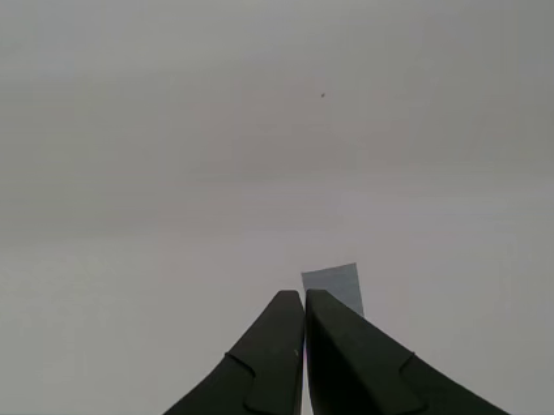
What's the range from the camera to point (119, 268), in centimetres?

20.8 cm.

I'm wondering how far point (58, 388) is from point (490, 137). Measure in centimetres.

20.6 cm.

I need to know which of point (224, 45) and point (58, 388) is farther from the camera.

Point (224, 45).

